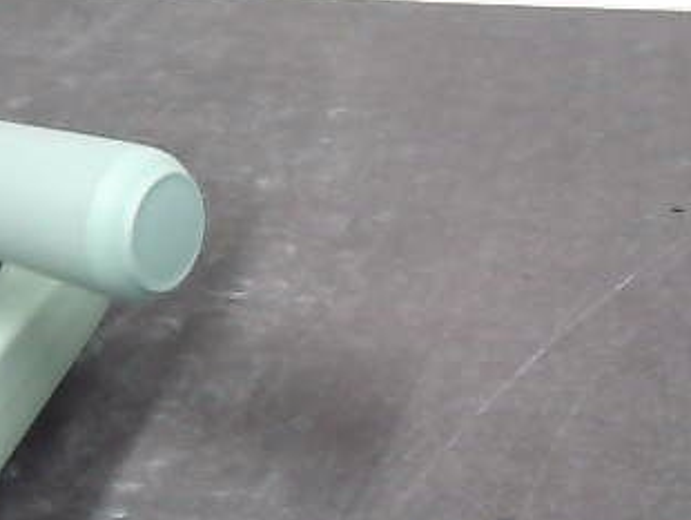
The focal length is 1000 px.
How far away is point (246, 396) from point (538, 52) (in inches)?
13.95

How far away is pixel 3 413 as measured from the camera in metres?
0.270

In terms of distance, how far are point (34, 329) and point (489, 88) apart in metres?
0.343

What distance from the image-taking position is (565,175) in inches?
18.30

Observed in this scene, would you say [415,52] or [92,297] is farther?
[415,52]

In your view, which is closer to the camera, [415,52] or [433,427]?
[433,427]

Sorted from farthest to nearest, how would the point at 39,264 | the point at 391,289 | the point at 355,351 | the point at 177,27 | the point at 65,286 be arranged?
the point at 177,27
the point at 391,289
the point at 355,351
the point at 65,286
the point at 39,264

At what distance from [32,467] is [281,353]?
0.088 meters

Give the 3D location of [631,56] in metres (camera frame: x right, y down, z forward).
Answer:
(0.172, -0.123, 0.600)

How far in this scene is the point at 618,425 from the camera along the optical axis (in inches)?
12.27

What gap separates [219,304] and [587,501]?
0.161 m

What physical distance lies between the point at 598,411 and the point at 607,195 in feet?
0.513

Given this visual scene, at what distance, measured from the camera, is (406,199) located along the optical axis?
45.0 centimetres

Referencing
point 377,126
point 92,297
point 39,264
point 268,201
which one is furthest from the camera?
point 377,126

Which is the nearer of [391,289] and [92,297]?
[92,297]

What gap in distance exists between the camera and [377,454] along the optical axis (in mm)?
306

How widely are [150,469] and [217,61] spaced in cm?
34.8

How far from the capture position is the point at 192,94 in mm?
561

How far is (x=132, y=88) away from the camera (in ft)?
1.867

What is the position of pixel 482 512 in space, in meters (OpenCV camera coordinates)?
(0.039, 0.072, 0.282)

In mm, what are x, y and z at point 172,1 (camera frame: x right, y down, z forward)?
(-113, -172, 704)

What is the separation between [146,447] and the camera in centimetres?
31.5

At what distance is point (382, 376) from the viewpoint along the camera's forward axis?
1.115 ft
